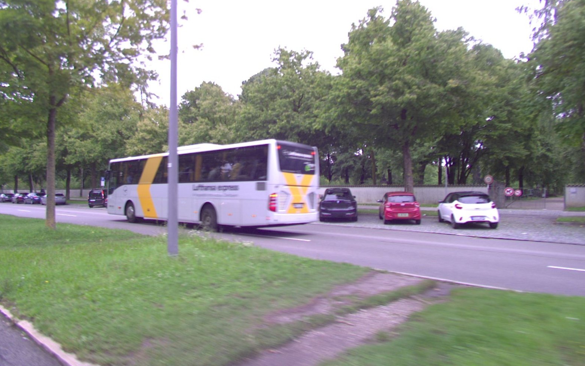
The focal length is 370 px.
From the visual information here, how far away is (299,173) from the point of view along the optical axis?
1086cm

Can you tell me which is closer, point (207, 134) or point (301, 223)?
point (301, 223)

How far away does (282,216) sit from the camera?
11.3 meters

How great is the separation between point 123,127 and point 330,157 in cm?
3260

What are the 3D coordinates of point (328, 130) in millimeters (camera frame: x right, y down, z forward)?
(2377, -3379, 24881)

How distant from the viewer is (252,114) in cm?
2404

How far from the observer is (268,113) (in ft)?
76.1

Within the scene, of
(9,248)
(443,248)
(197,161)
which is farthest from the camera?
(197,161)

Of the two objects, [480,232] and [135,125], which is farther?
[135,125]

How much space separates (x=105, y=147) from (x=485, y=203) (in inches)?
1435

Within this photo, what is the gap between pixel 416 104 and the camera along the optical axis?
1926 centimetres

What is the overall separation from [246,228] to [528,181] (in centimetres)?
7680

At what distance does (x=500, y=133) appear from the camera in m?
31.3

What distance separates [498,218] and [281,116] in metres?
13.0

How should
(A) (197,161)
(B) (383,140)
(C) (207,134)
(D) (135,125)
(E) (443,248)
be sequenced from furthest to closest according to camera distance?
(D) (135,125) → (C) (207,134) → (B) (383,140) → (A) (197,161) → (E) (443,248)

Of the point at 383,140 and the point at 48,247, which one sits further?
the point at 383,140

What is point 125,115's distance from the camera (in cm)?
3995

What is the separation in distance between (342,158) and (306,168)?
81.7 inches

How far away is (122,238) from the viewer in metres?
10.2

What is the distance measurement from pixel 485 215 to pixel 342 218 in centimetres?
675

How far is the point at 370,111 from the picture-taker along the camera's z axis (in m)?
21.0

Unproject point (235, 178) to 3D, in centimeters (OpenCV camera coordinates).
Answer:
(-201, -16, 1283)

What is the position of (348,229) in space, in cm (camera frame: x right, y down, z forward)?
(236, 191, 1570)
